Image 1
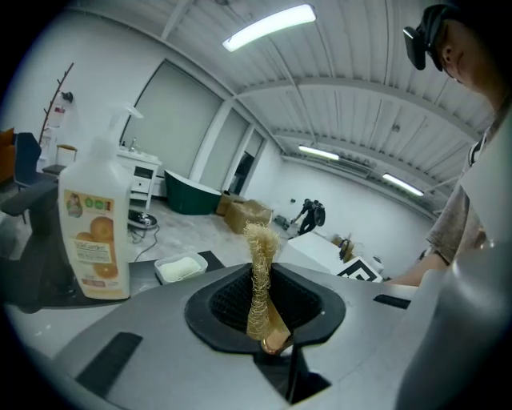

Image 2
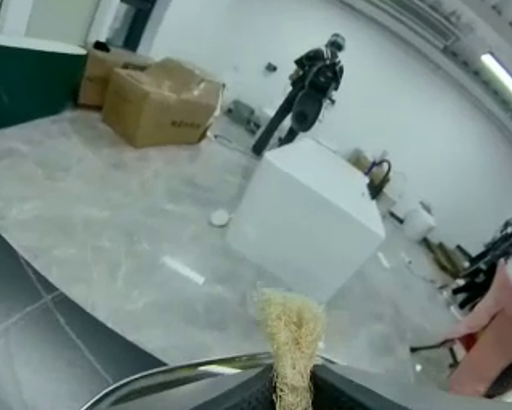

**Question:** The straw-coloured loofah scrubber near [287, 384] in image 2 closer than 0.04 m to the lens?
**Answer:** no

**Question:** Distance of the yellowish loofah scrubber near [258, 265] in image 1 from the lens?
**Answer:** That's 0.10 m.

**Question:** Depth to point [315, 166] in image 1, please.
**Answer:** Close to 4.08 m.

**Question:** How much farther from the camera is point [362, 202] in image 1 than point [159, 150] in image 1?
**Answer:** 1.49 m farther.

